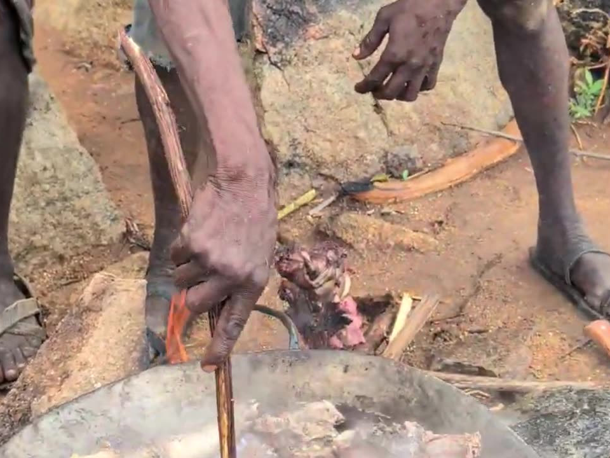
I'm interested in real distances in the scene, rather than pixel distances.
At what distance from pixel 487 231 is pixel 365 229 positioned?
458mm

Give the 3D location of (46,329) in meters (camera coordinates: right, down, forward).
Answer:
(-0.81, 0.32, 3.06)

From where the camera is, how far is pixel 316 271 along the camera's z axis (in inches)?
90.0

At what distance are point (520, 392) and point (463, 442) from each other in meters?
1.13

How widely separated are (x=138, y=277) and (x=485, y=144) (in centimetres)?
161

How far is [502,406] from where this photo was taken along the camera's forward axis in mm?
2447

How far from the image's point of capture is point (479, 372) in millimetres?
2688

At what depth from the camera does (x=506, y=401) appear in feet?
8.33

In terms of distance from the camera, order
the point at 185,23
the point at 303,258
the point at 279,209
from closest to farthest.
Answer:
the point at 185,23 < the point at 303,258 < the point at 279,209

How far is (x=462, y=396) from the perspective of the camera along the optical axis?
5.10ft

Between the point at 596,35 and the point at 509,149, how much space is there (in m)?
0.71

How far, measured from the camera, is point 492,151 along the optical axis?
3983 millimetres

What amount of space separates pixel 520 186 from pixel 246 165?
2.61m

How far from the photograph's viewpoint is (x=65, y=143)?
337 cm

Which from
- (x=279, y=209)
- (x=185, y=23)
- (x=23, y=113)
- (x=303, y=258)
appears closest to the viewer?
(x=185, y=23)

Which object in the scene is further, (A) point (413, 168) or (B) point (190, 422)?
(A) point (413, 168)

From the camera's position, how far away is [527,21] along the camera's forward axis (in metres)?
2.63

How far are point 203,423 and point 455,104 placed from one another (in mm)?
2736

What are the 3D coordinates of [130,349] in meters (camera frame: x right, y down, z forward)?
(-0.44, 0.31, 2.47)

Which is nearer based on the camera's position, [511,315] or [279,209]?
[511,315]

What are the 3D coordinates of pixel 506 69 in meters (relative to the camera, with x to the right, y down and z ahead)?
(0.59, -0.47, 2.79)

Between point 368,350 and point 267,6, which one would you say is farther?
point 267,6

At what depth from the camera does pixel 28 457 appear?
1440mm
